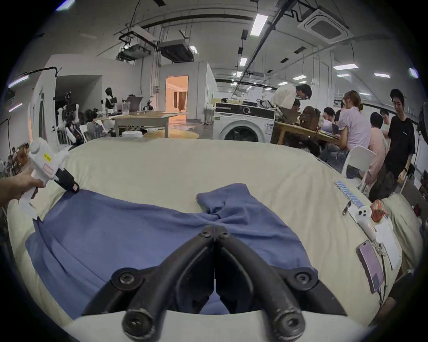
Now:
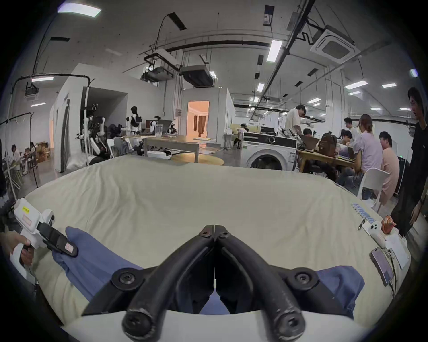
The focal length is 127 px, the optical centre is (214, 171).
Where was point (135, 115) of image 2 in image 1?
[110, 97]
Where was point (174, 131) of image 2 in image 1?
[151, 108]
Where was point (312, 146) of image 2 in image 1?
[293, 119]
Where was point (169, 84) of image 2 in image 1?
[145, 61]
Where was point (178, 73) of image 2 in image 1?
[156, 49]
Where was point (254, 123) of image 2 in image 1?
[236, 97]
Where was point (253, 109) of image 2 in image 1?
[236, 83]
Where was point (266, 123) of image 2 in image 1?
[248, 98]
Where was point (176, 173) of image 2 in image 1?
[137, 150]
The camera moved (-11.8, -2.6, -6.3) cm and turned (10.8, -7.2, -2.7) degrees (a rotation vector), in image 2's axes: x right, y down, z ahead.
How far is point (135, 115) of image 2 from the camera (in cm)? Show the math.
Match in image 1: (110, 97)
Lens distortion: too large to triangulate
Depth ≈ 295.8 cm
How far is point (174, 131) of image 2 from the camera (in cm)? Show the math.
Match in image 1: (151, 108)
Lens distortion: too large to triangulate
Depth ≈ 369.0 cm
